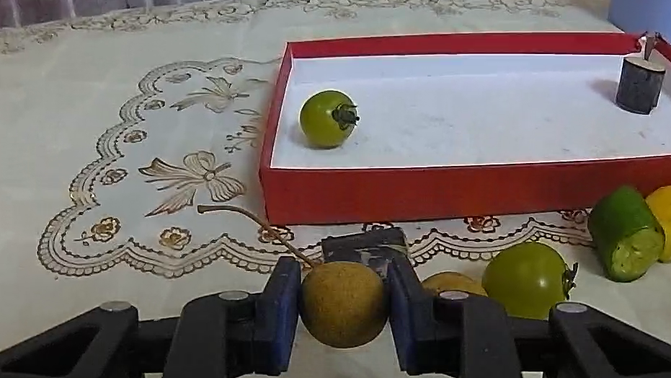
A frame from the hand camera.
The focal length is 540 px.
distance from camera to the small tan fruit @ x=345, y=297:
5.0 inches
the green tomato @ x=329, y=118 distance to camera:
12.5 inches
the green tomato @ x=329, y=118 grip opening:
1.4 inches
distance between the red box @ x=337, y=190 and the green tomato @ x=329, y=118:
2.7 inches
